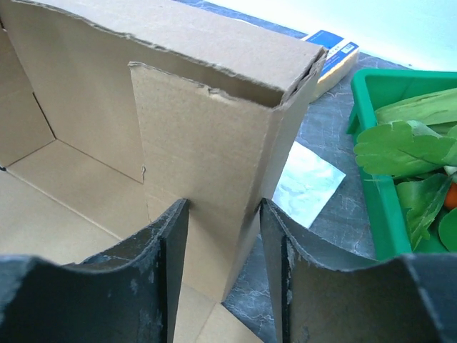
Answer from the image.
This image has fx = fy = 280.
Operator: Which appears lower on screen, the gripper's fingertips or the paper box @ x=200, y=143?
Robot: the gripper's fingertips
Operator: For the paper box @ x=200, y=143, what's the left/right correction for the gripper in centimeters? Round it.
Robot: 1 to the left
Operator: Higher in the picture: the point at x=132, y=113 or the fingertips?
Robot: the point at x=132, y=113
